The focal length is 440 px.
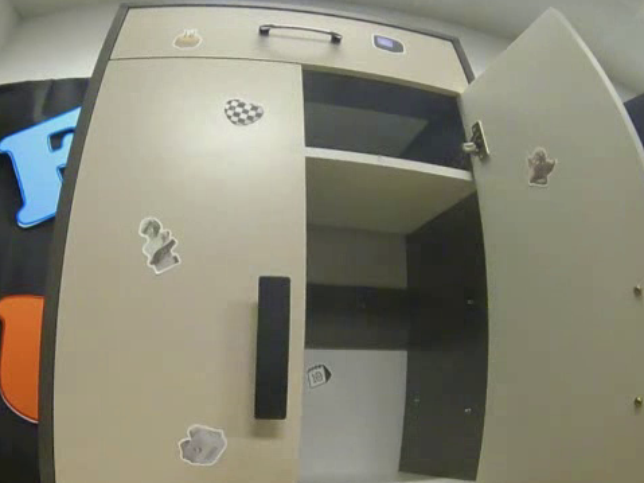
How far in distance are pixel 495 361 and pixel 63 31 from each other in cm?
160.7

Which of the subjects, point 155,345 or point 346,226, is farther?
point 346,226

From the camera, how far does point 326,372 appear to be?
0.715 meters

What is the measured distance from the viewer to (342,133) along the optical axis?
715 mm

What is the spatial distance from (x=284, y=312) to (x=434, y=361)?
362mm

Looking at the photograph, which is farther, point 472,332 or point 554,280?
point 472,332

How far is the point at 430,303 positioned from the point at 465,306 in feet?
0.367

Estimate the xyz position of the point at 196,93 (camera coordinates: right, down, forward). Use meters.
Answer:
(-0.139, -0.208, 0.478)

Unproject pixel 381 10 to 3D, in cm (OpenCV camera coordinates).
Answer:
(34.2, -130.9, 183.2)

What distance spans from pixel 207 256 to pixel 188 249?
0.020 m

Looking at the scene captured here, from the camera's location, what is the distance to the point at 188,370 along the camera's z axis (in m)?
0.368

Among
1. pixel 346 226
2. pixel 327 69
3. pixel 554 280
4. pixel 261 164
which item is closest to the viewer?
pixel 554 280

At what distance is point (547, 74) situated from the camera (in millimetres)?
399

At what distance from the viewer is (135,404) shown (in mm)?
344

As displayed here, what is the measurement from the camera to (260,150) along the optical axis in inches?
18.33

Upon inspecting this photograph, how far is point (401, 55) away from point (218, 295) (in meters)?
0.479

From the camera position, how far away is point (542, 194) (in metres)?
0.424

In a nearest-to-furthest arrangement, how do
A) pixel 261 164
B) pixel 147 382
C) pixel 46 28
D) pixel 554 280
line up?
pixel 147 382, pixel 554 280, pixel 261 164, pixel 46 28

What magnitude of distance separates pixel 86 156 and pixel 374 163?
1.058ft

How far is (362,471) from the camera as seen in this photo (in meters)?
0.685

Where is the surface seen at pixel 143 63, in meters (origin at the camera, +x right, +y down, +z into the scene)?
(-0.211, -0.272, 0.480)

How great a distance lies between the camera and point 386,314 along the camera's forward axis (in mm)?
758
